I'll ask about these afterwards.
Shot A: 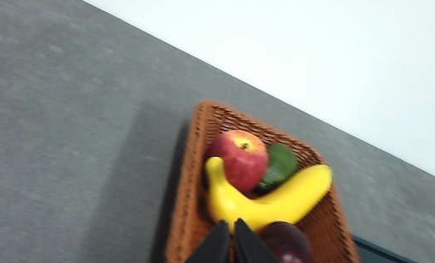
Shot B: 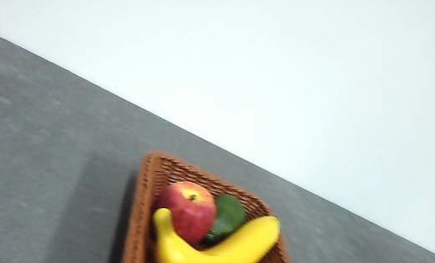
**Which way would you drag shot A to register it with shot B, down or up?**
down

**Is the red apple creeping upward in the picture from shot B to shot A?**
yes

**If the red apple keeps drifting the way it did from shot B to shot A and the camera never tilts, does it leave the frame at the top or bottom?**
top

